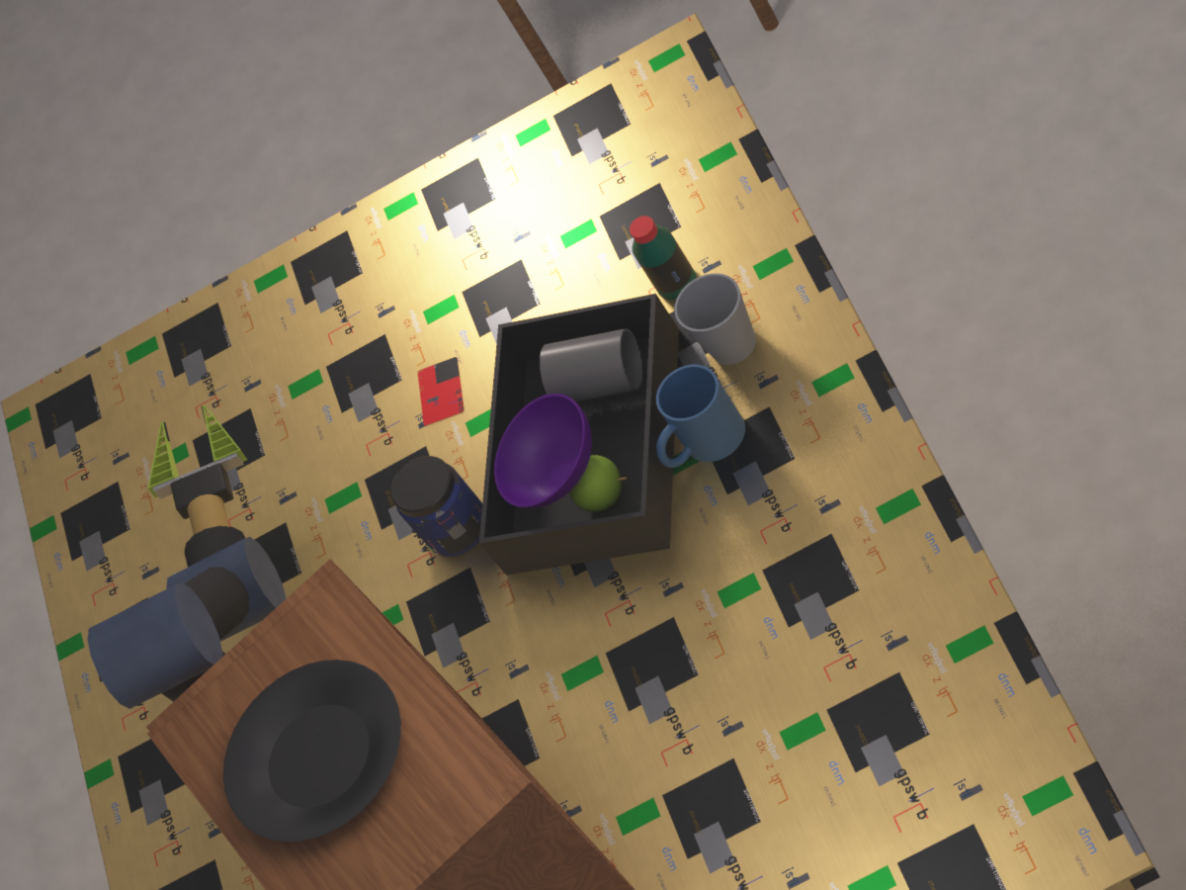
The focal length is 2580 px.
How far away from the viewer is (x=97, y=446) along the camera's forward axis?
3305 millimetres

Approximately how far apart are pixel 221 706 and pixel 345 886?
0.864 ft

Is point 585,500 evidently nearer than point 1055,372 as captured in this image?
Yes

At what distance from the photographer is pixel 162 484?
304.9cm

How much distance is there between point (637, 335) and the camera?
3.039 m

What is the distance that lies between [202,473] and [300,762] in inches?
26.12

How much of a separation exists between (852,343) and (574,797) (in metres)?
0.608

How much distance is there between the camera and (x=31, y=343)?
4807 mm

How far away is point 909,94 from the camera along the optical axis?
14.082 feet

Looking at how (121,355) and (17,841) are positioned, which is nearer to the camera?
(121,355)

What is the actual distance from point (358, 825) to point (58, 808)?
6.304 feet

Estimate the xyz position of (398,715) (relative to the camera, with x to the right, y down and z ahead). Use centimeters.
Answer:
(-18.3, 25.4, 242.5)

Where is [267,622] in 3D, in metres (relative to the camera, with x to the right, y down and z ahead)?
(-0.325, 0.177, 2.572)

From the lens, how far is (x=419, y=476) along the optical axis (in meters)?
2.929

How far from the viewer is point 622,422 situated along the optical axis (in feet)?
9.802

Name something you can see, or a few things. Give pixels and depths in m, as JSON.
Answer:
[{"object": "plate", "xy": [311, 751], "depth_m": 2.462}, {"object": "bowl", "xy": [543, 452], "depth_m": 2.936}]

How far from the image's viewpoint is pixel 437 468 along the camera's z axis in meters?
2.925

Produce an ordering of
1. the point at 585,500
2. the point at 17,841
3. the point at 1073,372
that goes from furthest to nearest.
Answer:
the point at 17,841, the point at 1073,372, the point at 585,500
